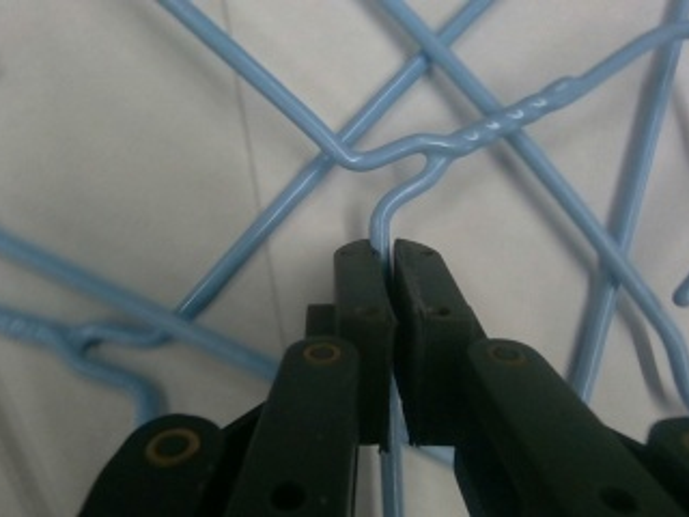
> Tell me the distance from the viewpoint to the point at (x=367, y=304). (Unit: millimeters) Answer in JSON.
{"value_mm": 77}
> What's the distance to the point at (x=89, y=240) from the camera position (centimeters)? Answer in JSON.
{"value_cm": 10.6}
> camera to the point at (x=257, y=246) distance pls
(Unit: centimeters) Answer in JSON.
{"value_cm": 11.1}
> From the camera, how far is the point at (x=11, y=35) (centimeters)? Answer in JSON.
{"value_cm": 10.6}
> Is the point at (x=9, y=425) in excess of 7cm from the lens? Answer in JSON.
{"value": true}
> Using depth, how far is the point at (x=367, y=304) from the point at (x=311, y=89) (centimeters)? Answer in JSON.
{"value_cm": 6.3}
